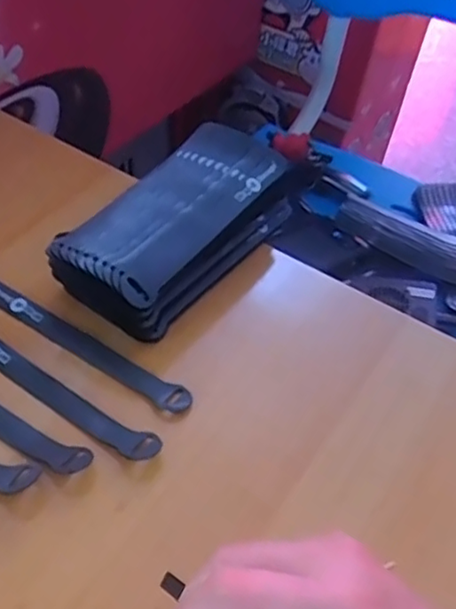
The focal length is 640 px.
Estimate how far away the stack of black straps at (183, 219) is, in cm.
50.5
